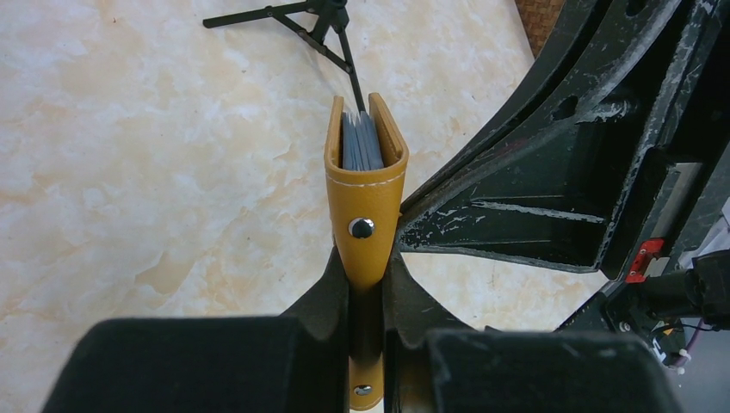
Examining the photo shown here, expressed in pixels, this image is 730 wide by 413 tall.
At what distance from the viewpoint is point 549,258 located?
5.76 inches

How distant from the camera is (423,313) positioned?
0.082 m

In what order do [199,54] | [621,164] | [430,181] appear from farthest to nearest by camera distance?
[199,54], [430,181], [621,164]

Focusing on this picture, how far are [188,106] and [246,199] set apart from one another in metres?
0.098

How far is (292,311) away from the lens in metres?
0.087

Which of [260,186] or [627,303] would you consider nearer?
[260,186]

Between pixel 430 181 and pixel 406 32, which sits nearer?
pixel 430 181

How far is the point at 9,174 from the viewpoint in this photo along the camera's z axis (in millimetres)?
266

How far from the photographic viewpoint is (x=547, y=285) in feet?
1.500

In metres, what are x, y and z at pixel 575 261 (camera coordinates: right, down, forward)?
(0.080, 0.021, 0.145)

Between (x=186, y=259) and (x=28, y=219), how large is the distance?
108mm

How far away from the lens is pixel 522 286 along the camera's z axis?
0.440m

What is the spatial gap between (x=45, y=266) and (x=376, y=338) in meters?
0.273

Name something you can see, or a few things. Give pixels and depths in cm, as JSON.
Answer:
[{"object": "cards", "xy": [361, 142], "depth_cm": 11.4}, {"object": "wallet", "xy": [365, 194], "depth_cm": 9.4}, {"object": "snap", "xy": [361, 227], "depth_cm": 9.8}]

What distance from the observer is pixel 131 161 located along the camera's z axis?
301 mm

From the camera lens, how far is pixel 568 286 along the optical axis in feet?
1.550

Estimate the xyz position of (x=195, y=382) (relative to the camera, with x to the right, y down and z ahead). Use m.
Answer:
(-0.015, 0.015, 0.031)

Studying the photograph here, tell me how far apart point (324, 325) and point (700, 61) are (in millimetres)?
123
